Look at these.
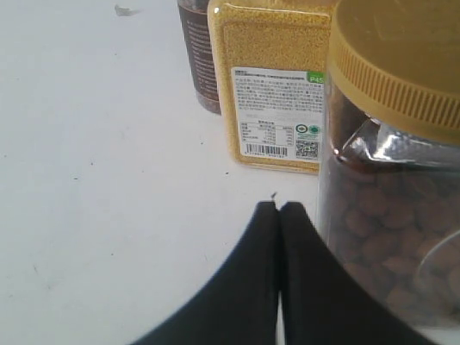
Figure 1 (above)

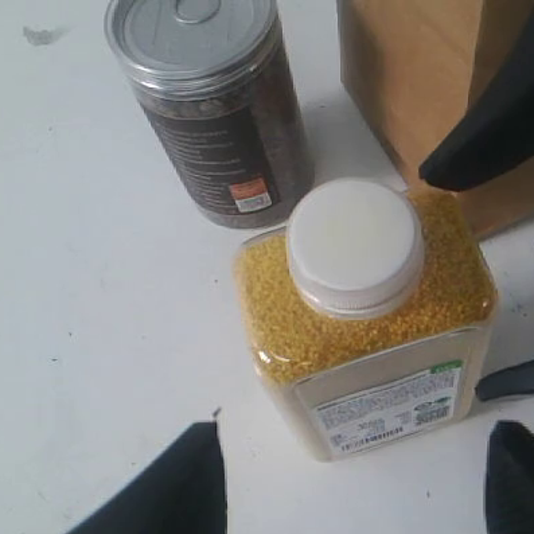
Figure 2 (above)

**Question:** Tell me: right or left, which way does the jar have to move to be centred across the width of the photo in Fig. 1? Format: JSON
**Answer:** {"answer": "left"}

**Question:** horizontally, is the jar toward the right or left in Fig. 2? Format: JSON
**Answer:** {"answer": "right"}

